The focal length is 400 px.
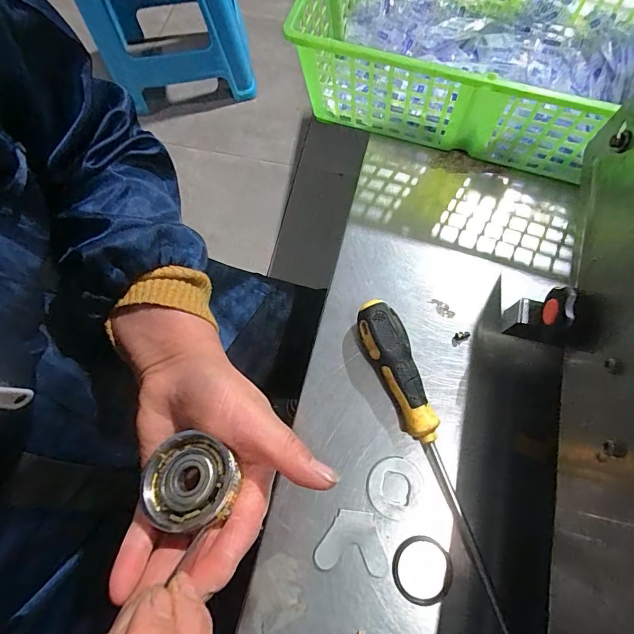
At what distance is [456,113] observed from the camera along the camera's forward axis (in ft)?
1.101

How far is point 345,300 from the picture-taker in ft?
1.141

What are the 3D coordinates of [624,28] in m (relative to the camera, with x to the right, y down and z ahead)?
(0.314, -0.295, 0.367)

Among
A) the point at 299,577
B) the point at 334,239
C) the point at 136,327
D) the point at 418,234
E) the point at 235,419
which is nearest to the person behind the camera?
the point at 235,419

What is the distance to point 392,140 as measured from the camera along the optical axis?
1.307ft

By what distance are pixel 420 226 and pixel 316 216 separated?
2.663 ft

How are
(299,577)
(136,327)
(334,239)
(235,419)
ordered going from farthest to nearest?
(334,239) → (299,577) → (136,327) → (235,419)

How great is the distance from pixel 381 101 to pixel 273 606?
41.2 cm

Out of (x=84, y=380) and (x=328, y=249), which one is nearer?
(x=84, y=380)

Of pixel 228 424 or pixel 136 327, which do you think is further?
pixel 136 327

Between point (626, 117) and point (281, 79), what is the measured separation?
1383 millimetres

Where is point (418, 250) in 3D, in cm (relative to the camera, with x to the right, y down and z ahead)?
(9.4, -6.2, 35.5)

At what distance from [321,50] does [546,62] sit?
244mm

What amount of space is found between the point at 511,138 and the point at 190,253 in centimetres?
29.4

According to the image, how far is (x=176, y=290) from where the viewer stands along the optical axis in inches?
10.80

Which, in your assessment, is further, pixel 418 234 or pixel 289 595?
pixel 418 234

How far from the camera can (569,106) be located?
0.917 ft

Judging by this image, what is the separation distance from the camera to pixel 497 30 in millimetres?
390

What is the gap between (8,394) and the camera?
7.59 inches

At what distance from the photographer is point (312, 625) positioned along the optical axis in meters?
0.282

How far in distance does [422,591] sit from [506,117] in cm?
37.0

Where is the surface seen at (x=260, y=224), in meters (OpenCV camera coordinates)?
(-0.160, -0.275, 1.167)

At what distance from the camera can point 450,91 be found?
12.43 inches
